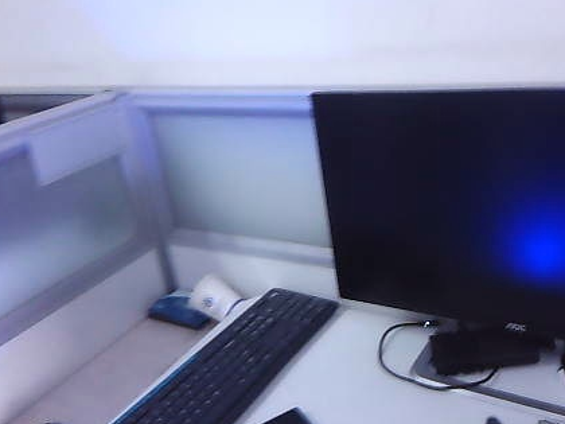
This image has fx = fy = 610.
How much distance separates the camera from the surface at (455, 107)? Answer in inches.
28.0 inches
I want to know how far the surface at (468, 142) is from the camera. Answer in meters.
0.717 meters
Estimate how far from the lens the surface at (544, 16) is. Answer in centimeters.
74.8 centimeters
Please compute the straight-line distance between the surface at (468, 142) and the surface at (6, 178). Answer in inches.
28.1 inches
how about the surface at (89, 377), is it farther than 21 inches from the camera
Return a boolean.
true
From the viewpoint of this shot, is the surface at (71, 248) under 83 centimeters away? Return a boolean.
false
